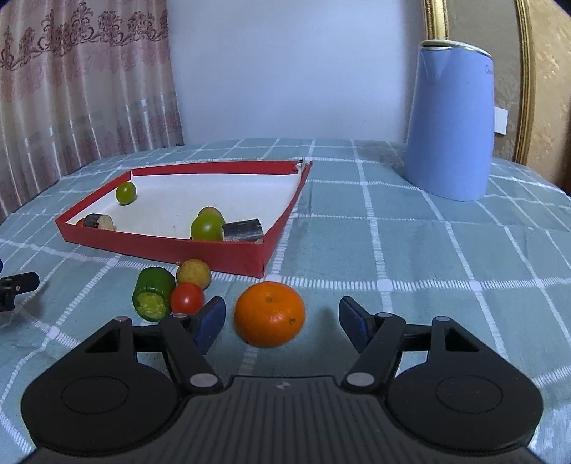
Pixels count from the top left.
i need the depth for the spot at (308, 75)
Around 908 mm.
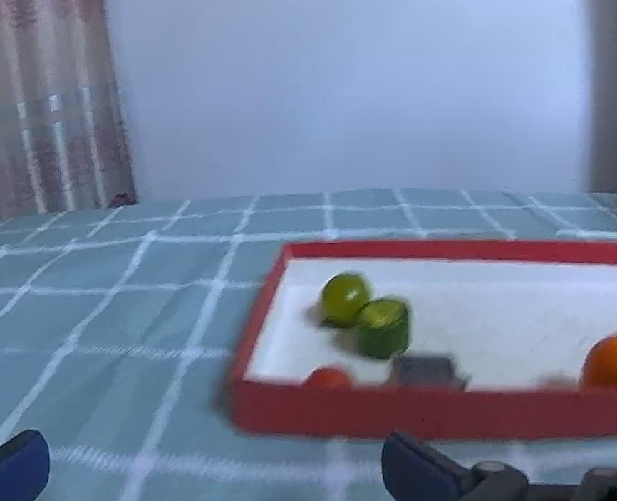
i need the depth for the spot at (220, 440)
Around 239 mm.
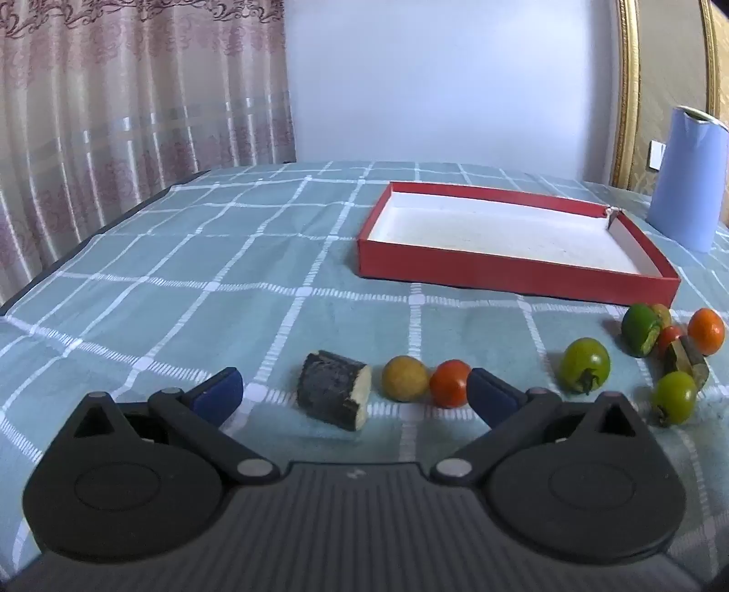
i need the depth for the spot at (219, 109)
Around 965 mm.
